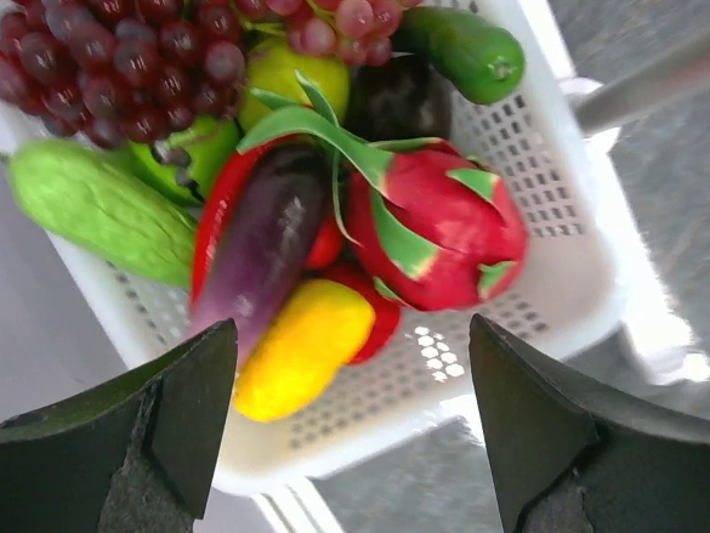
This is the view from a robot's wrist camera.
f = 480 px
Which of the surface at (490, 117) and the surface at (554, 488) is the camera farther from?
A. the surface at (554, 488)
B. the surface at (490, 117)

B

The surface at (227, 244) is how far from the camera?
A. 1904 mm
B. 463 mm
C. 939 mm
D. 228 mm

D

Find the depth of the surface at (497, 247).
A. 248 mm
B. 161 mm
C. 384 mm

A

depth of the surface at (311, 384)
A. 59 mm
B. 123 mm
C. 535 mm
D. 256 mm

D

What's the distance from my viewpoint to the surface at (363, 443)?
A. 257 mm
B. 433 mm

A

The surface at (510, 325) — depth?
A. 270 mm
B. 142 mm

A

